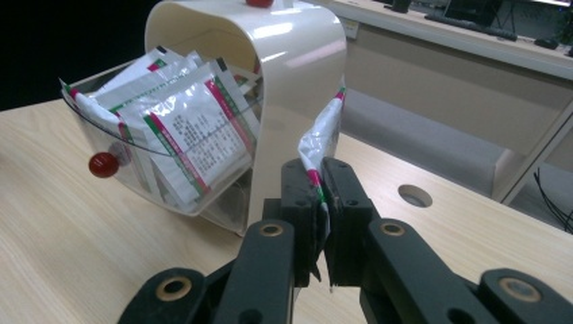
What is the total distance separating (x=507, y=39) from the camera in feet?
4.413

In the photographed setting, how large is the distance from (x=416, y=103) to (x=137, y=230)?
150.6 centimetres

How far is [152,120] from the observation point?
0.570 ft

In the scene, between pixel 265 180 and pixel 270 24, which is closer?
pixel 270 24

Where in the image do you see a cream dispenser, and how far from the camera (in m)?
(297, 61), 0.232 m

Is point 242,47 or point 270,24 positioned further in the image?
point 242,47

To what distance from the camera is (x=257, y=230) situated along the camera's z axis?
0.071 m

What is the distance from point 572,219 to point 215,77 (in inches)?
79.90

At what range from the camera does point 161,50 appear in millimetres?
239

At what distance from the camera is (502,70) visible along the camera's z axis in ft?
4.131

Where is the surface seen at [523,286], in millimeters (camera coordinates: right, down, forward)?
(45, 24, 55)

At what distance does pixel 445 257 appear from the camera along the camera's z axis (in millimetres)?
333

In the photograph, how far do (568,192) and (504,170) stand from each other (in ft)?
1.648

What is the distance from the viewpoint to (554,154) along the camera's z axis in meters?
1.289

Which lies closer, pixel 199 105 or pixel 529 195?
pixel 199 105

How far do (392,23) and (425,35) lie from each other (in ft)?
0.523

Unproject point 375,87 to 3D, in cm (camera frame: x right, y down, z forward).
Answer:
(47.9, -40.2, 157.8)

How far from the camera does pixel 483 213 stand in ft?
1.346
